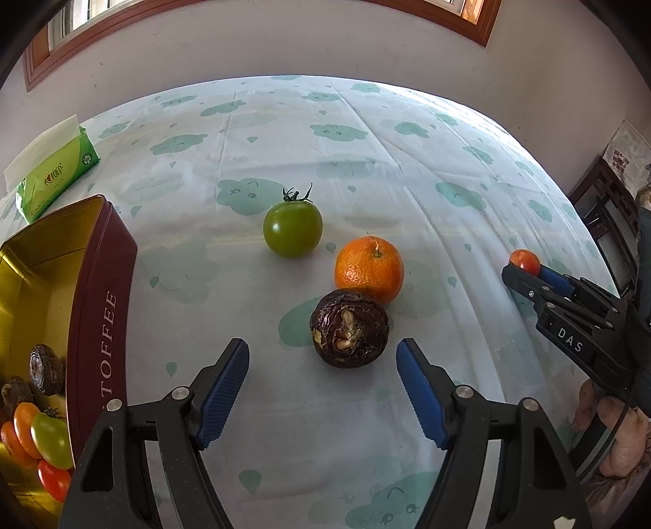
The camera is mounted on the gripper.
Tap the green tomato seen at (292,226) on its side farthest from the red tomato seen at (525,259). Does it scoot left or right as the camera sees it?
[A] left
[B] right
[B]
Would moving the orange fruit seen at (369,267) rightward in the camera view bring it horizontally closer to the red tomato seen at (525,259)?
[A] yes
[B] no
[A]
